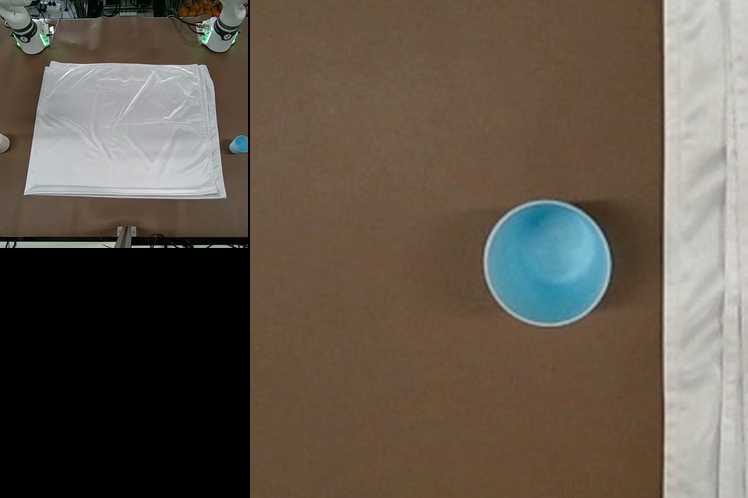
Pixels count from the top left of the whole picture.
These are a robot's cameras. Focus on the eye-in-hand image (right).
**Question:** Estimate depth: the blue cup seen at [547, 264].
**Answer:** 564 millimeters.

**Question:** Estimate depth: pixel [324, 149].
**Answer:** 585 millimeters.

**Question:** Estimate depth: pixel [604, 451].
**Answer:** 581 millimeters.

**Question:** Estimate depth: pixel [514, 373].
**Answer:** 585 millimeters.

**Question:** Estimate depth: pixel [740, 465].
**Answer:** 566 millimeters.

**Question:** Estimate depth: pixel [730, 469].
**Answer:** 566 millimeters.

